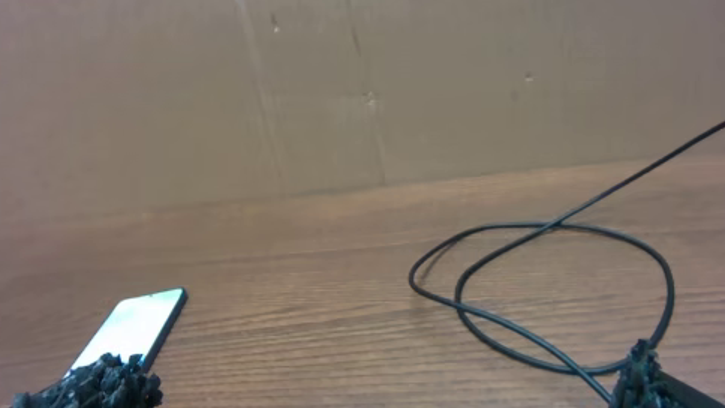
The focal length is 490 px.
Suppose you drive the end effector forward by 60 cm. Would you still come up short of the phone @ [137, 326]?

No.

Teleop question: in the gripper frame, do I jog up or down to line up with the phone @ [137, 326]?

Down.

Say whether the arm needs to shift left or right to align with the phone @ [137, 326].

Left.

